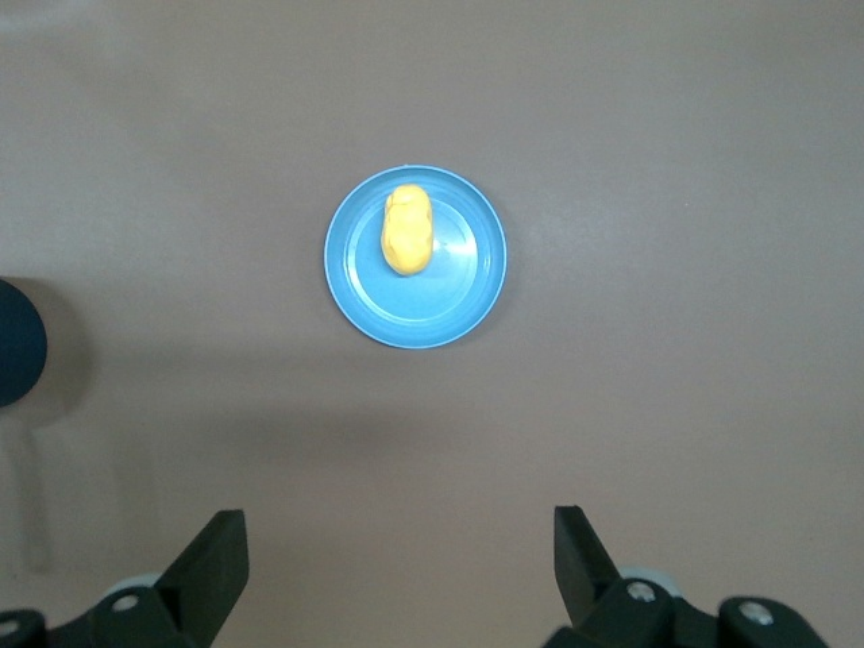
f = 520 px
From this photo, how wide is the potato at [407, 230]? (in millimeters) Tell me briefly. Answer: 52 mm wide.
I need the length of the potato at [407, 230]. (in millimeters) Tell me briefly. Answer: About 91 mm.
